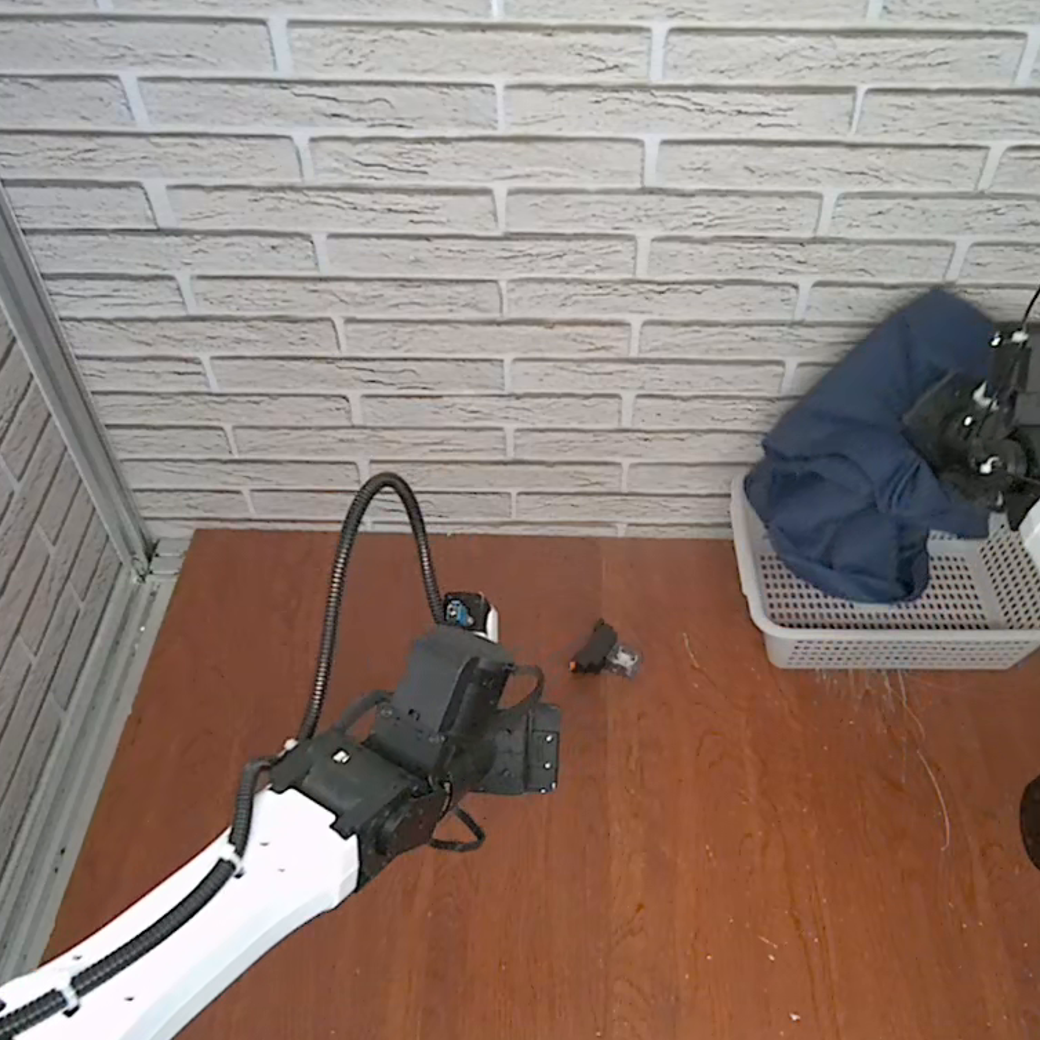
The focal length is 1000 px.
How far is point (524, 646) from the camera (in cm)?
115.2
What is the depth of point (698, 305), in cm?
103.9
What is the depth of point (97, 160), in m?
0.92
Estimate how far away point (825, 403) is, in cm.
108.0
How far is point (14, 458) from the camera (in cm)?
100.9
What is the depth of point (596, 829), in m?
0.99
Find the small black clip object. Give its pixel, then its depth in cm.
(602, 653), 112.3 cm
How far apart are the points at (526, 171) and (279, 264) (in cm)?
26.6
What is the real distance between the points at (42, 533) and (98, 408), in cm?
15.8
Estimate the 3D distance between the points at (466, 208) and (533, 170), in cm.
7.5
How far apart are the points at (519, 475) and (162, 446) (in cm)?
41.8
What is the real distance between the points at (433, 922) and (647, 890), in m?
0.20
